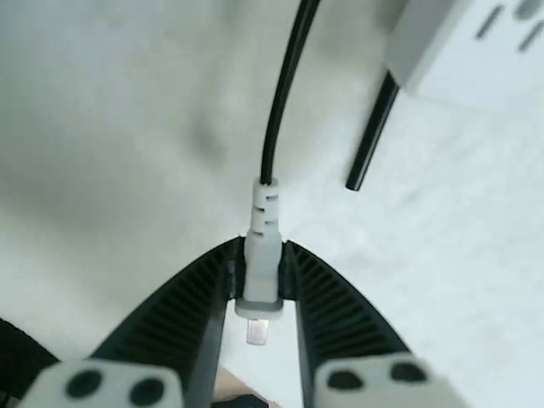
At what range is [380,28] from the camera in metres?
0.11

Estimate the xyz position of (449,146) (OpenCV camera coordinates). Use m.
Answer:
(0.059, -0.019, 0.130)

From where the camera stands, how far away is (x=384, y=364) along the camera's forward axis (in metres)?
0.08

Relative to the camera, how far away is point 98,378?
7.4cm

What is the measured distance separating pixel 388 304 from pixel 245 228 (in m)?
0.07

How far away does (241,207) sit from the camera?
0.15 m

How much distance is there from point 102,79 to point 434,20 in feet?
0.32

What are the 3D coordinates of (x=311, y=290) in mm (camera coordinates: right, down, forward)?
(11, 23, 106)

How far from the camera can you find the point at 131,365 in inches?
3.02

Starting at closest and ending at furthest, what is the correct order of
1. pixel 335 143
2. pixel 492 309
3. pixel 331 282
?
pixel 331 282 → pixel 335 143 → pixel 492 309

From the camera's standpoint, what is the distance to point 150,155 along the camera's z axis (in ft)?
0.44

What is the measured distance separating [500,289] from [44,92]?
0.19 m

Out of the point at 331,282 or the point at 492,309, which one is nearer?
the point at 331,282

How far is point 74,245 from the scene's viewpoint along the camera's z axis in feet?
0.52

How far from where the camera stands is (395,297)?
166mm

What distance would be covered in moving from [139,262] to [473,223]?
0.13 m

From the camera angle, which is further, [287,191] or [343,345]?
[287,191]

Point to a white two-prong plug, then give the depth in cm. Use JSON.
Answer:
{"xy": [262, 276], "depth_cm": 12.1}
